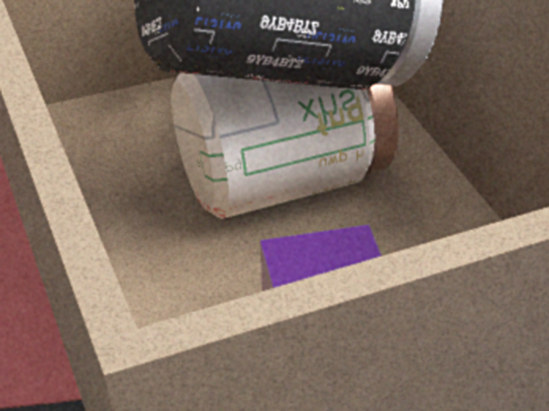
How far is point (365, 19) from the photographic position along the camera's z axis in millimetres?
432

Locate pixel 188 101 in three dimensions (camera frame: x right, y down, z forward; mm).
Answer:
(-44, -53, 496)

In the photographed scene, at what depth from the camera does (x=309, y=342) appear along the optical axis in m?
0.263

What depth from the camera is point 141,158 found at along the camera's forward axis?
1.890 feet

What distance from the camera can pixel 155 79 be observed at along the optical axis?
63.6 centimetres

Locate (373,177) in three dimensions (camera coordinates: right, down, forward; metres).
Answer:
(0.058, -0.017, 0.561)

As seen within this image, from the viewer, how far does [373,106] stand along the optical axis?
19.95 inches

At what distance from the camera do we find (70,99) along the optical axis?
0.622 m

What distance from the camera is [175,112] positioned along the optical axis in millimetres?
532

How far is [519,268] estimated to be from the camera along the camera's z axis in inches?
11.00

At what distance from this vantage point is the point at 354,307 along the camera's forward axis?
0.856ft
